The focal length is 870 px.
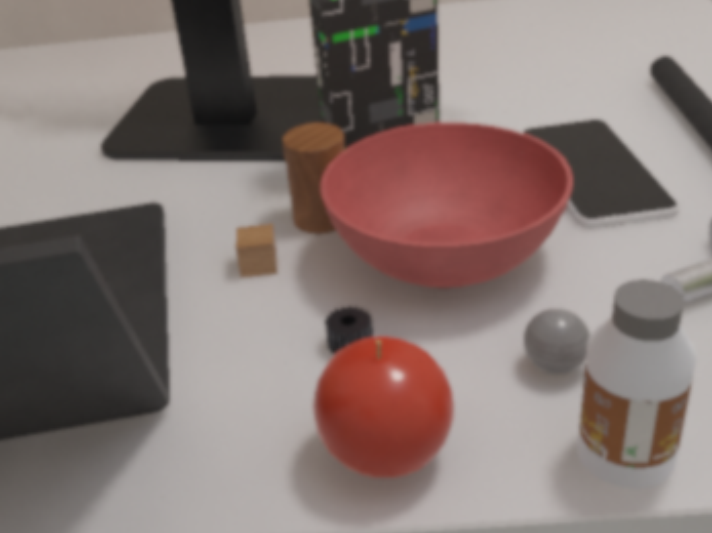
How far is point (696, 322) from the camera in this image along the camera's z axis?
0.548 meters

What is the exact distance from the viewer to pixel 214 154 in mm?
761

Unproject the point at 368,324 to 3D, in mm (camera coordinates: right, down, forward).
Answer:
(7, 36, 536)

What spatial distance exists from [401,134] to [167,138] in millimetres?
249

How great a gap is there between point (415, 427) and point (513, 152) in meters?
0.281

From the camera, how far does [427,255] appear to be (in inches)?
20.84

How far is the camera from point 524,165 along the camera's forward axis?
2.080 ft

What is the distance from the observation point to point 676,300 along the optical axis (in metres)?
0.407

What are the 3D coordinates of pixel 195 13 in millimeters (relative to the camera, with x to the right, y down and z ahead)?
(-138, -219, 745)

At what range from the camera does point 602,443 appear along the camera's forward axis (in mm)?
440

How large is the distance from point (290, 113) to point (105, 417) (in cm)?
39.6

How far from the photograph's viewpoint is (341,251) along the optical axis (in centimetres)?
63.8

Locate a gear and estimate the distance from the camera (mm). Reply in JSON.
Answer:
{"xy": [347, 329], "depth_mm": 534}

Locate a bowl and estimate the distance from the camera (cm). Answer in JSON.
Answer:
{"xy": [446, 201], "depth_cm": 66.1}

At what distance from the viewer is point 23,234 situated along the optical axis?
2.186 feet
